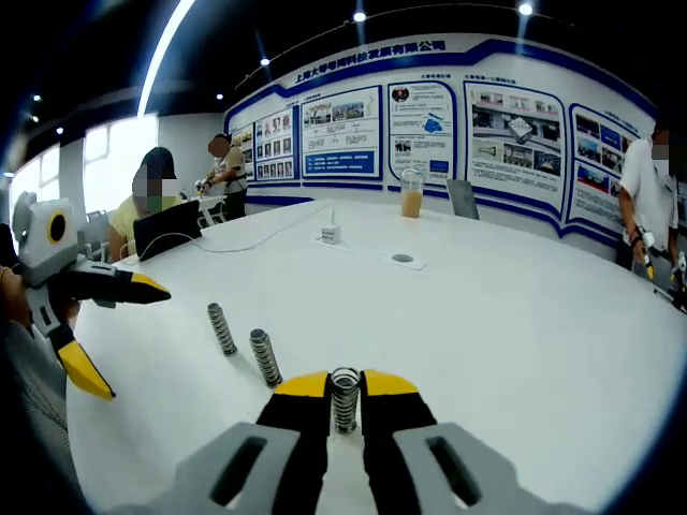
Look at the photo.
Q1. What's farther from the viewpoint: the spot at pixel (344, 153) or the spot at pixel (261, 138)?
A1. the spot at pixel (261, 138)

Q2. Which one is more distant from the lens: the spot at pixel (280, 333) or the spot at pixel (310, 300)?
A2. the spot at pixel (310, 300)

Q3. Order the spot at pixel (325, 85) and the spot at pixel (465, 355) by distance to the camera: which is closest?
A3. the spot at pixel (465, 355)

